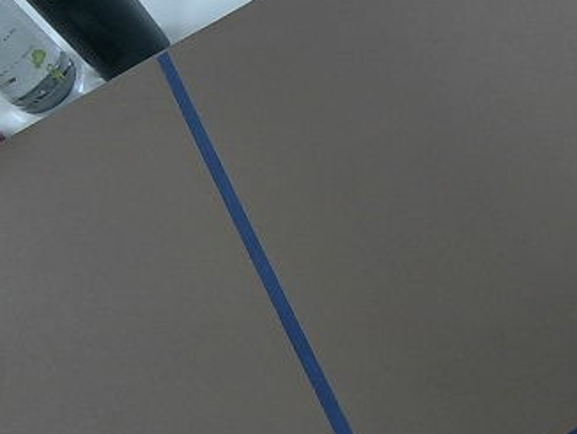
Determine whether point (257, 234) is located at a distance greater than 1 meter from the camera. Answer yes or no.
No.
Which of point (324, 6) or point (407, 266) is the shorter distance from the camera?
Point (407, 266).
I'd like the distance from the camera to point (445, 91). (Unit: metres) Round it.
0.57 meters.
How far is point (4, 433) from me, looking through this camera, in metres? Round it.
0.57 meters.
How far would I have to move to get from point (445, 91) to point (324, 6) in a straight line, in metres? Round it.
0.12 meters.
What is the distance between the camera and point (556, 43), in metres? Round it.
0.56 meters.
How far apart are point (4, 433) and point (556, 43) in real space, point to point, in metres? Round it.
0.46 meters.
